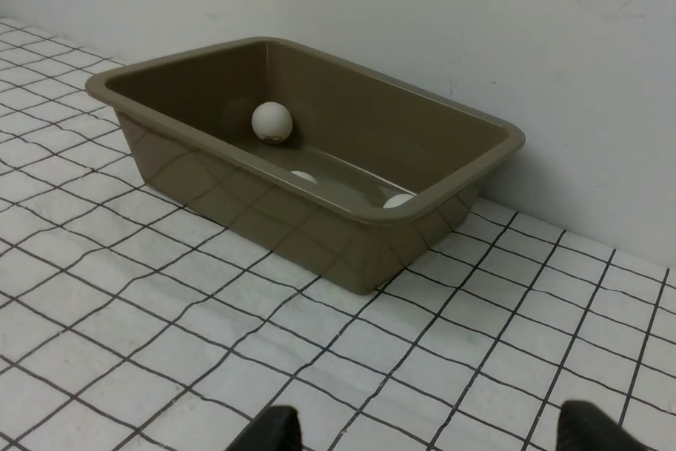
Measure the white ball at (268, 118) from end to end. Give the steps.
Real size: about 4.0 cm
Endpoints: (257, 107), (286, 137)
Size in the image = sqrt((286 - 257)^2 + (137 - 107)^2) = 42 px
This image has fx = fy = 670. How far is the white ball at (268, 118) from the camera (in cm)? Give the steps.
Depth = focal length * real size / size in the image = 670 * 4.0 / 42 = 63.8 cm
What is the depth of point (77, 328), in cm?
44.1
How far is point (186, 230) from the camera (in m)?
0.55
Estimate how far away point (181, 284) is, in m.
0.49
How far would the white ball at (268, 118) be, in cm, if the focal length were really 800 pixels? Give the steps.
Depth = focal length * real size / size in the image = 800 * 4.0 / 42 = 76.2 cm
